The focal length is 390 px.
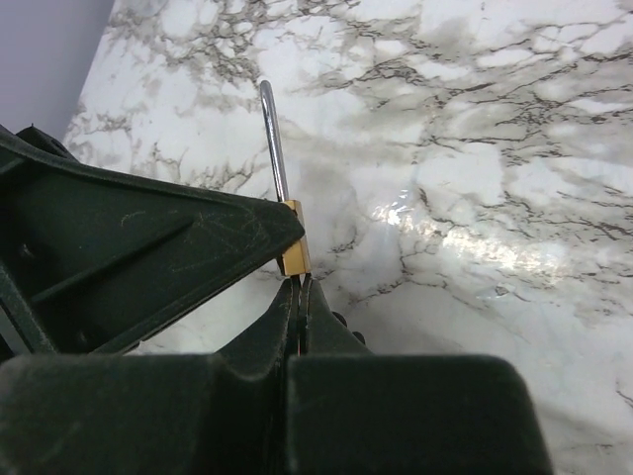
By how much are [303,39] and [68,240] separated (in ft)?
0.717

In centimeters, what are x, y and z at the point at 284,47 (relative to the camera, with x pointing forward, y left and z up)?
(28.1, 2.5, 14.0)

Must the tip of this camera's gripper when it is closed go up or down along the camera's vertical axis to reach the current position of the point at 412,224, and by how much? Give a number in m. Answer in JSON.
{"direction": "up", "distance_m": 0.027}

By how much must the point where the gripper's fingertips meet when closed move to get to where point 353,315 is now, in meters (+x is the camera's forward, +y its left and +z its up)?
(0.054, -0.024, -0.020)

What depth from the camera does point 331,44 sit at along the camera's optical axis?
0.830ft

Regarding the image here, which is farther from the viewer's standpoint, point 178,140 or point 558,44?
point 178,140

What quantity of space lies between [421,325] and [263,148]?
163 millimetres

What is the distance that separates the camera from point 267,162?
0.874ft

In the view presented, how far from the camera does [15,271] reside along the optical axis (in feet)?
0.345

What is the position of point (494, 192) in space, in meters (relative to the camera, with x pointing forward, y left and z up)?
(0.173, -0.078, 0.021)

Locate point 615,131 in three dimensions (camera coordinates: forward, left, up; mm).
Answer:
(150, -116, 42)

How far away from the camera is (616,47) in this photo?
0.512 feet

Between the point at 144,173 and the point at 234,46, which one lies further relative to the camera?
the point at 144,173

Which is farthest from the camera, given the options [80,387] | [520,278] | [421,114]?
[421,114]

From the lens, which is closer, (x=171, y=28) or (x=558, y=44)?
(x=558, y=44)

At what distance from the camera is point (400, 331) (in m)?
0.186

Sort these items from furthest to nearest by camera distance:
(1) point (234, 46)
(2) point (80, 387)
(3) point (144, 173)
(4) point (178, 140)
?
(3) point (144, 173)
(4) point (178, 140)
(1) point (234, 46)
(2) point (80, 387)

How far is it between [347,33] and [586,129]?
15.5 centimetres

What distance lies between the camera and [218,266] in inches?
4.85

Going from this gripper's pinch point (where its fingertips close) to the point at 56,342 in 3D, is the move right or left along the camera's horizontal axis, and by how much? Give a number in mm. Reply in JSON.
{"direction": "left", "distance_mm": 64}

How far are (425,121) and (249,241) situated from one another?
0.125 m

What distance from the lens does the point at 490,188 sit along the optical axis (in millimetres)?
175

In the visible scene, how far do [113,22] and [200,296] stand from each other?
538 mm

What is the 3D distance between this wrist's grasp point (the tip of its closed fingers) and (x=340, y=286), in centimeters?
6.5

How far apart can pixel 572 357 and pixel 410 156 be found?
115mm

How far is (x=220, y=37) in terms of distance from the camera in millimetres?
336

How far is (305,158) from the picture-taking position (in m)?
0.246
